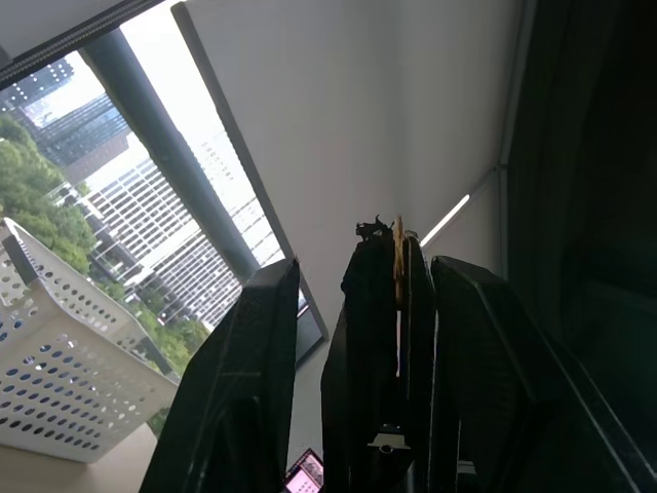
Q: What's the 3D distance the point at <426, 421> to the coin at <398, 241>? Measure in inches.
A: approx. 1.8 in
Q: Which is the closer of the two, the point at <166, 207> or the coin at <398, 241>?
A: the coin at <398, 241>
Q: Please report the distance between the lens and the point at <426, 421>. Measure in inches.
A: approx. 3.7 in
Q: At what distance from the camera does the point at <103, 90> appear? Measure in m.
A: approx. 0.951 m
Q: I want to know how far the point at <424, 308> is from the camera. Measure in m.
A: approx. 0.095 m
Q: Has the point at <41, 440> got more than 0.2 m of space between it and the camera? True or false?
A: true
